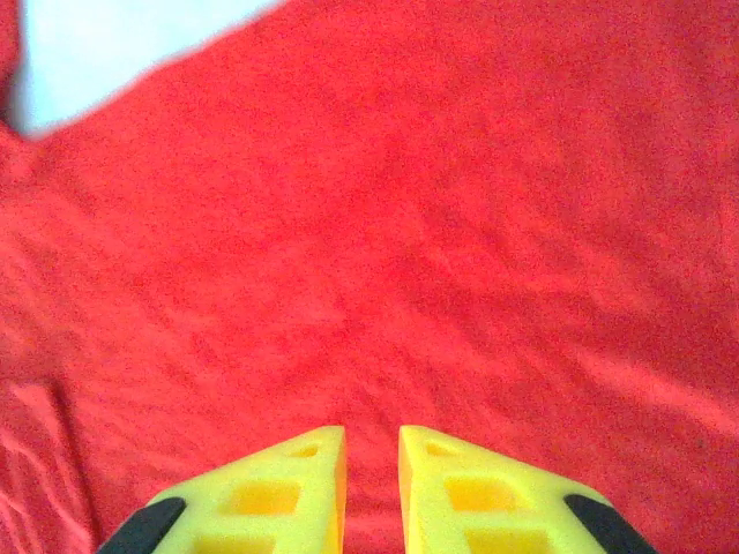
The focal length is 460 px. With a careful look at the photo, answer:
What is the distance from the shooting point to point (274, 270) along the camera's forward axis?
8.68 inches

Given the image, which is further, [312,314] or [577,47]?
[312,314]

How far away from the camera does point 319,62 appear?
0.21 meters

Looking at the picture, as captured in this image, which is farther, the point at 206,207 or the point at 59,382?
the point at 59,382

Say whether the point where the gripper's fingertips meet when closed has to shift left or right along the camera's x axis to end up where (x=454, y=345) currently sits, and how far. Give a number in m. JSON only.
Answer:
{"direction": "right", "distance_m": 0.037}

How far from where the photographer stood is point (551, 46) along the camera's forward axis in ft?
0.58

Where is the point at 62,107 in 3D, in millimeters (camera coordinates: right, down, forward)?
(-179, -102, 267)

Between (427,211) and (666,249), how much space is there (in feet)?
0.30

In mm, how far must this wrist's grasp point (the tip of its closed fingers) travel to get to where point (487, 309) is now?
108

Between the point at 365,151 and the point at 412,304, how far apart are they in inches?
2.81

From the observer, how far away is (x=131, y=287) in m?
0.25

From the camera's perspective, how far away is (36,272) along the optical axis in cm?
27.9

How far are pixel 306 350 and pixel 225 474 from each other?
14.5cm

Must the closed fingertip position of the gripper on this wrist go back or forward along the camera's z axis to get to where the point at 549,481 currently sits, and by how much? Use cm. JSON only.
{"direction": "back", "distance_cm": 2.6}

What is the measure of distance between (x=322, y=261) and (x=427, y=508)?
6.22 inches

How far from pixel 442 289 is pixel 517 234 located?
3.7 centimetres

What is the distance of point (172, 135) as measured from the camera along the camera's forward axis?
0.24m

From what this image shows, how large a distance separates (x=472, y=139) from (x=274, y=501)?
16.0 cm

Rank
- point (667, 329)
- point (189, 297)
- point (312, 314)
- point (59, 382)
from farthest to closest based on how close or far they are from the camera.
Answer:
point (59, 382), point (189, 297), point (312, 314), point (667, 329)

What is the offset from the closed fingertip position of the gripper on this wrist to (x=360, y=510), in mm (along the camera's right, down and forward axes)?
(-3, 72, 115)

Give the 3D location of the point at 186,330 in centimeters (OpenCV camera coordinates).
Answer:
(-9.4, 2.8, 24.0)

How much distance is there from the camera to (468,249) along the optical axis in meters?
0.19

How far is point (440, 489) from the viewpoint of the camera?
6.6cm

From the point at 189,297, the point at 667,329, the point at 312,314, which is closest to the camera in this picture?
the point at 667,329

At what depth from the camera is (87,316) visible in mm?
265

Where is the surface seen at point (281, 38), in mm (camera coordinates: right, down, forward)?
(-40, -116, 217)

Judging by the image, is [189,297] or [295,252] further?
[189,297]
